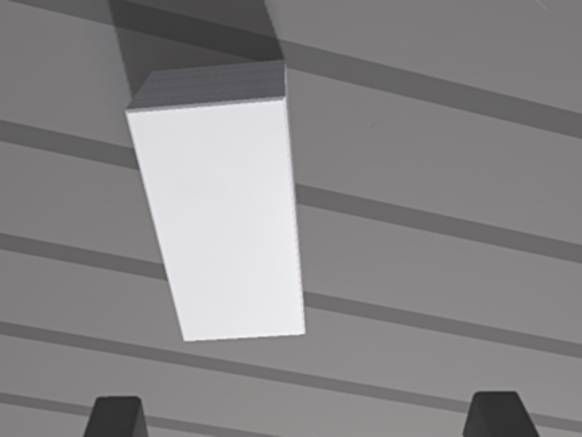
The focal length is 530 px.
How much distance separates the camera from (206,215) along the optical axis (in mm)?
176

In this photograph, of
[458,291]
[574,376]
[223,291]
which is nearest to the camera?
[223,291]

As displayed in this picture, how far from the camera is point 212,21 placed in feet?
0.595

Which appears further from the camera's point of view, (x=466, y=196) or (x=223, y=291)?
(x=466, y=196)

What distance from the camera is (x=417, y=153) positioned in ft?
0.688

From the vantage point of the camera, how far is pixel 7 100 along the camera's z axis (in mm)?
195

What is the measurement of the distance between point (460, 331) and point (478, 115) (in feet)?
0.371

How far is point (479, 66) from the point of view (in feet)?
0.628

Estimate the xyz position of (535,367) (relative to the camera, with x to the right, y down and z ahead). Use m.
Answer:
(0.127, 0.077, 0.276)

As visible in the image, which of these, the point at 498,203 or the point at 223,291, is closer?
the point at 223,291

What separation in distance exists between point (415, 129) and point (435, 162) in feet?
0.057

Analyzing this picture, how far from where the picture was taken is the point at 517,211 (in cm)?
22.5

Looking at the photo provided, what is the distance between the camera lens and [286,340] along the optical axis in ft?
0.865

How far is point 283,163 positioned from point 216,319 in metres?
0.071

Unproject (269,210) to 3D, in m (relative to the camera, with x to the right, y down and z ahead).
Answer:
(-0.007, -0.003, 0.175)

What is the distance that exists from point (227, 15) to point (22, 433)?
26.7cm

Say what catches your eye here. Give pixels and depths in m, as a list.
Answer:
- block (223, 197): 0.172 m

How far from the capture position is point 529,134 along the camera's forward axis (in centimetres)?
20.6
